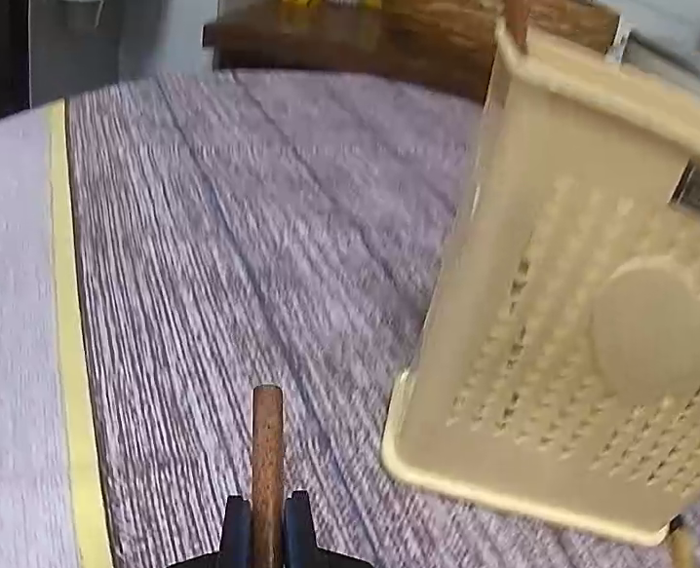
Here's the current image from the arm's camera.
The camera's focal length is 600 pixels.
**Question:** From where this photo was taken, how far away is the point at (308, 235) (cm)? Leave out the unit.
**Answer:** 33.8

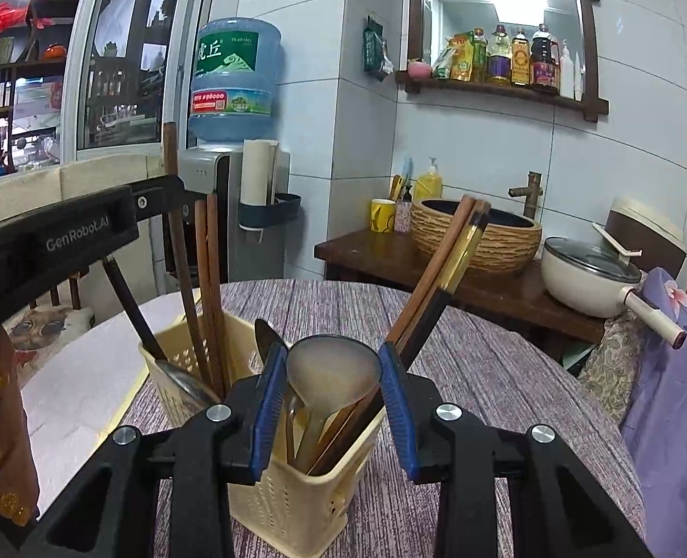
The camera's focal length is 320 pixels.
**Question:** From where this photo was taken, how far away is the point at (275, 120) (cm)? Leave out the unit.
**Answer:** 92.5

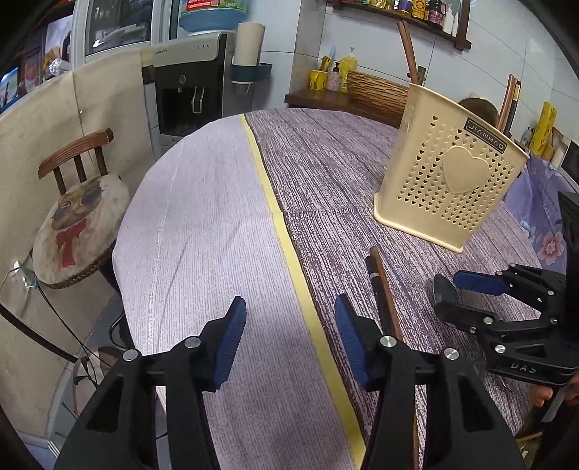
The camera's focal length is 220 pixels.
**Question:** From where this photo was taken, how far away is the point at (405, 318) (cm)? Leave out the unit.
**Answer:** 15.8

